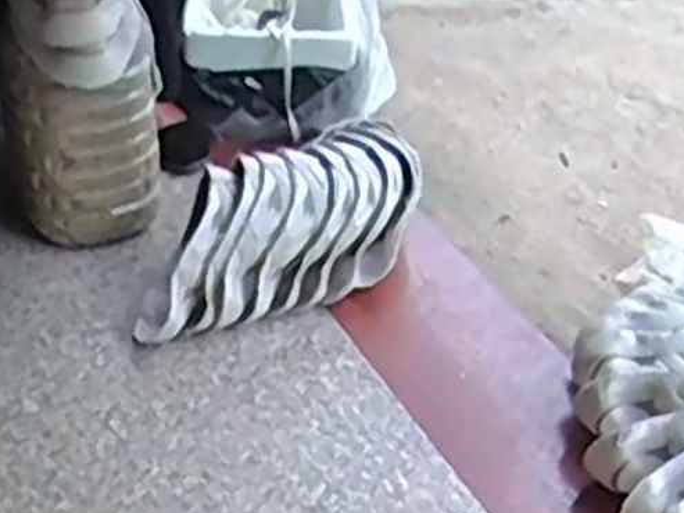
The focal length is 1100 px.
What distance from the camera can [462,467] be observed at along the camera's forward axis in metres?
1.15

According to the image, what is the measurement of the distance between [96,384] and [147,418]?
0.270 feet

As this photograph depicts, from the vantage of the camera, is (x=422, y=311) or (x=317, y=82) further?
(x=317, y=82)

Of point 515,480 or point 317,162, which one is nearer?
point 515,480

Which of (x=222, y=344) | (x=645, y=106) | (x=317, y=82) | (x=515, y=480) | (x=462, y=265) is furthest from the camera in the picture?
(x=645, y=106)

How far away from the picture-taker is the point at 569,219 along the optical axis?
1624 mm

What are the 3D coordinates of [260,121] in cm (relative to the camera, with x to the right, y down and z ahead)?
(-12.5, -20.6, 167.0)

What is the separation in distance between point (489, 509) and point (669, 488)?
7.13 inches

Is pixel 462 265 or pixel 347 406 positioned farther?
pixel 462 265

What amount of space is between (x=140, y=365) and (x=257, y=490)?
0.23 metres

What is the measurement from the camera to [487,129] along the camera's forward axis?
6.011 feet

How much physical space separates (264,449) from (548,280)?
48.8 cm

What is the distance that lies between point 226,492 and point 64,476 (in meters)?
0.17

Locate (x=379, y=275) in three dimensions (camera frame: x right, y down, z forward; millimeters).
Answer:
(46, 23, 1367)

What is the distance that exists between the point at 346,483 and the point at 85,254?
0.51m

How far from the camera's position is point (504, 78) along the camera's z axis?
81.32 inches

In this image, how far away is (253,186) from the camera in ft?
4.25

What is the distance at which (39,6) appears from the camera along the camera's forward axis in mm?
1253

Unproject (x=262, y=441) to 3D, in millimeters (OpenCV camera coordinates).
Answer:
(-84, 195, 1166)

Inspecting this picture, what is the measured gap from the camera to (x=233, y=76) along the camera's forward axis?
1.66 m

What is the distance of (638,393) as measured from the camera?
3.703 ft

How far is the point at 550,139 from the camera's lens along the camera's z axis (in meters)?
1.88

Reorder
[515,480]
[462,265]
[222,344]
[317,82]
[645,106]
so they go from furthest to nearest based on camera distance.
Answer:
[645,106] → [317,82] → [462,265] → [222,344] → [515,480]
